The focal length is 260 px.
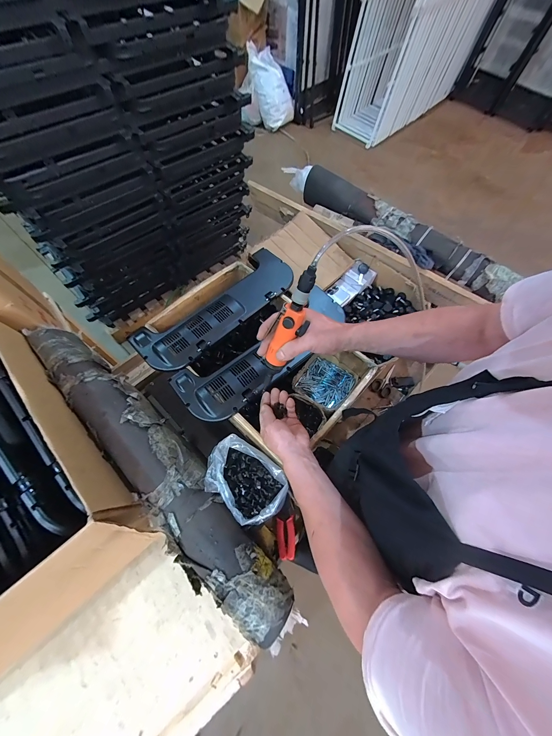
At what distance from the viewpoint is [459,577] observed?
0.207 m

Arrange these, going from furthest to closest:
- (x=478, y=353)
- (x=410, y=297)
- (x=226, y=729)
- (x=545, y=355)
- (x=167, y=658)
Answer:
1. (x=226, y=729)
2. (x=410, y=297)
3. (x=167, y=658)
4. (x=478, y=353)
5. (x=545, y=355)

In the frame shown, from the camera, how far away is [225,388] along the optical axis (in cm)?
60.7

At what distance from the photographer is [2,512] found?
0.438 meters

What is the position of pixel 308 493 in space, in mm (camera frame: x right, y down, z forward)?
(56, 213, 446)

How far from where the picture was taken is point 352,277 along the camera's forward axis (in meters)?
0.889

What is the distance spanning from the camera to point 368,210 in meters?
0.936

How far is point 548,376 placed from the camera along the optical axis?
239mm

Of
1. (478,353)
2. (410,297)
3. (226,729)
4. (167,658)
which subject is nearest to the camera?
(478,353)

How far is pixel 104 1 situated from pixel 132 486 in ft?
4.344

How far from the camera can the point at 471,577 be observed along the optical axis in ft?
0.657

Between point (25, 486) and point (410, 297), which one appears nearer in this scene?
point (25, 486)

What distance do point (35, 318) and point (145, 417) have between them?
0.434 metres

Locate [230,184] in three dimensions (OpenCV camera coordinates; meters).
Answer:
(-0.273, -1.108, 1.585)

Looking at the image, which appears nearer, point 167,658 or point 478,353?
point 478,353

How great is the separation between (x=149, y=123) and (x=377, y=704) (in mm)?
1635

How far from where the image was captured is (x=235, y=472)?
1.919 ft

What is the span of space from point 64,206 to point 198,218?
83.1 cm

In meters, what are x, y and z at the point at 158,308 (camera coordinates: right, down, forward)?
(-0.744, -0.380, 1.669)

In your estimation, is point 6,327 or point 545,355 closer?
point 545,355

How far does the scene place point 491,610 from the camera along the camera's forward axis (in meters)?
0.176

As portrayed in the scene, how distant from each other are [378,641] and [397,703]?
0.137 feet

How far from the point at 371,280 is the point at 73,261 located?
1249 millimetres
